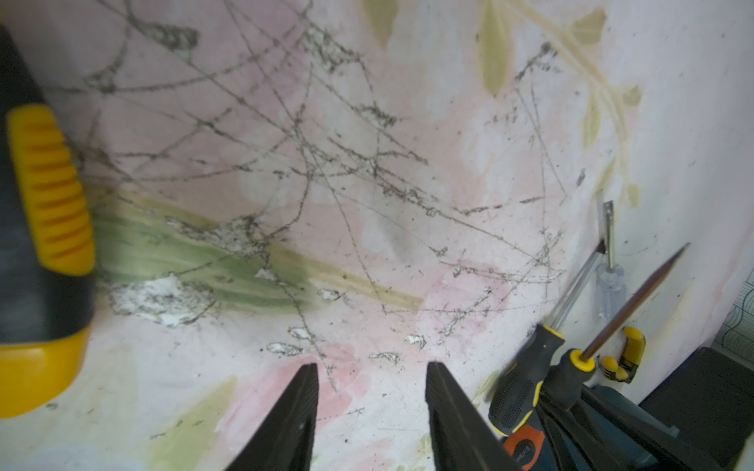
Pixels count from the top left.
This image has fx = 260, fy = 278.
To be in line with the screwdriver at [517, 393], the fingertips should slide 11.1 cm to the right.
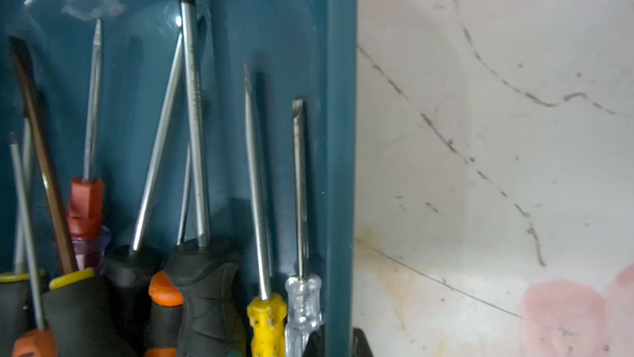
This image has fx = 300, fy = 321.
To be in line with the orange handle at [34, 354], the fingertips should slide 11.4 cm to the left.
